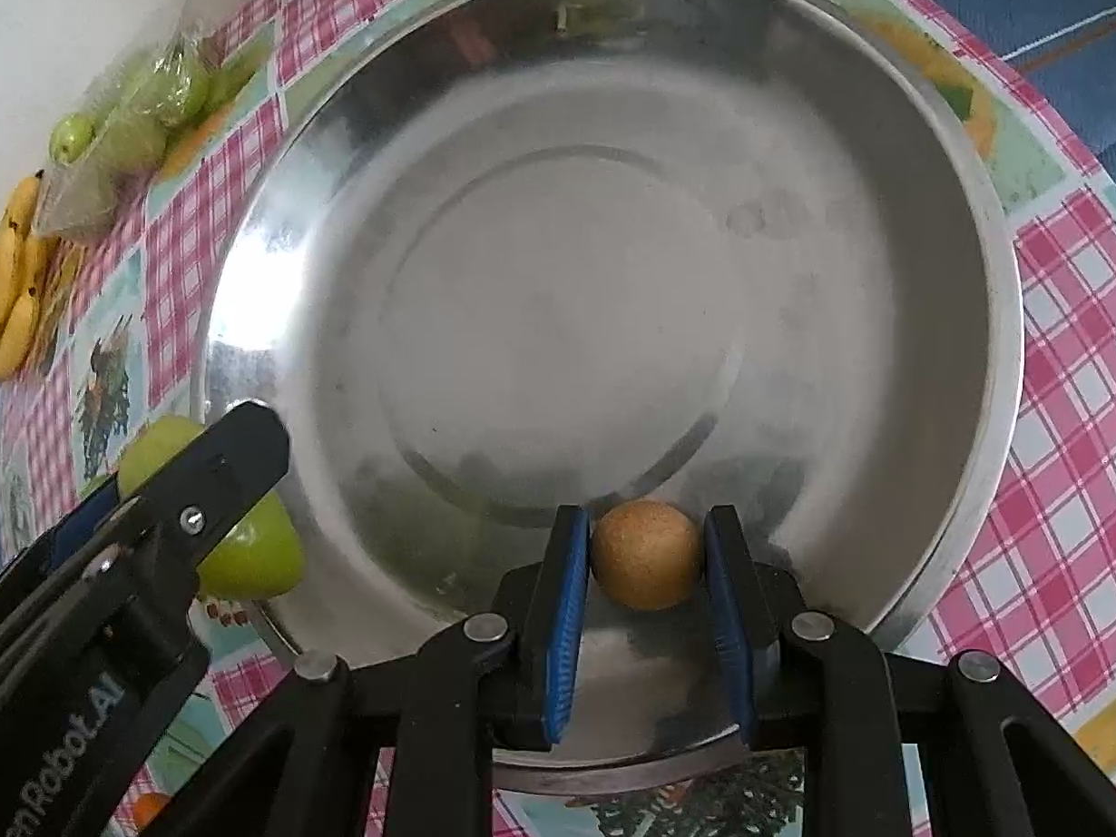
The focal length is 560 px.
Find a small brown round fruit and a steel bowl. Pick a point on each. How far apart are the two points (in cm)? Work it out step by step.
Small brown round fruit: at (648, 553), depth ≈ 11.2 cm
Steel bowl: at (607, 29), depth ≈ 15.9 cm
Difference in the image plane ≈ 15.3 cm
Depth difference = 15.9 - 11.2 = 4.7 cm
Total distance = √(difference in the image plane² + depth difference²) = √(15.3² + 4.7²) = 16.0 cm
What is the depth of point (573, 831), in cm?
11.8
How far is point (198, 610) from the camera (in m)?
0.162
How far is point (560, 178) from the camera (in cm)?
16.5
